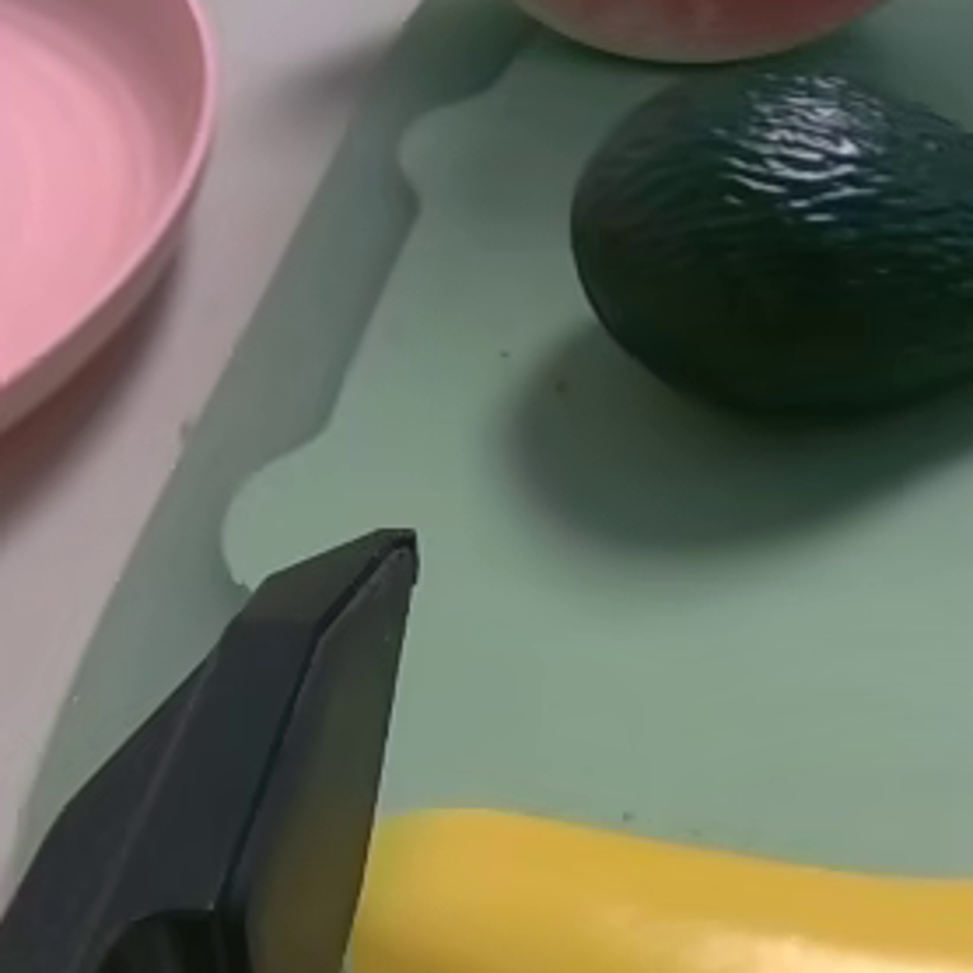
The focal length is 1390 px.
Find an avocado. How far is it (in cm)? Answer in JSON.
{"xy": [796, 239], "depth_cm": 21.8}
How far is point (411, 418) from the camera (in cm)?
25.2
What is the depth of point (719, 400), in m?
0.234
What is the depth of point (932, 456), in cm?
25.0
